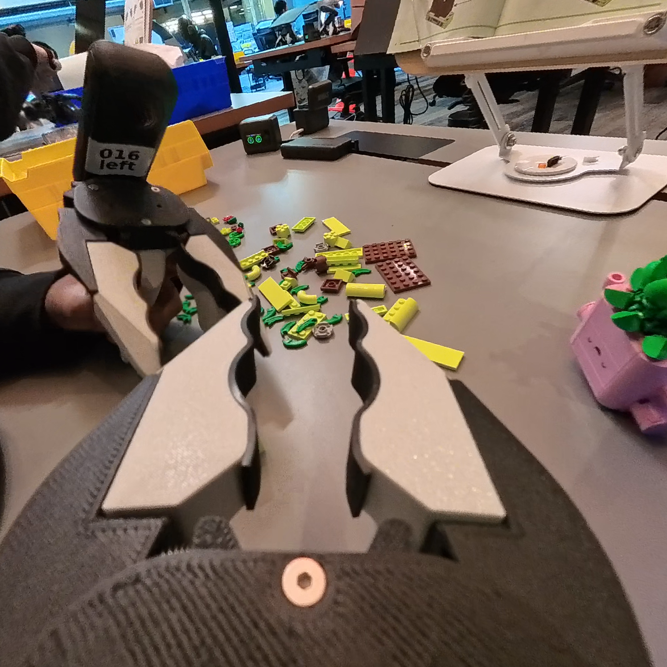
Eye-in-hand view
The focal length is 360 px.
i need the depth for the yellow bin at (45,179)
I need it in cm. Around 47.1 centimetres
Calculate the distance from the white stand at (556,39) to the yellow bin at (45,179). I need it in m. Around 0.605 metres
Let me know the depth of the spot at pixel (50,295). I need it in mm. Around 272 millimetres
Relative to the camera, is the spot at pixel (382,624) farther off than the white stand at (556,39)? No
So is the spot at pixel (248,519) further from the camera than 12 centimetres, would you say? Yes
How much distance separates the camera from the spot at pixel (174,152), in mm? Around 565 millimetres
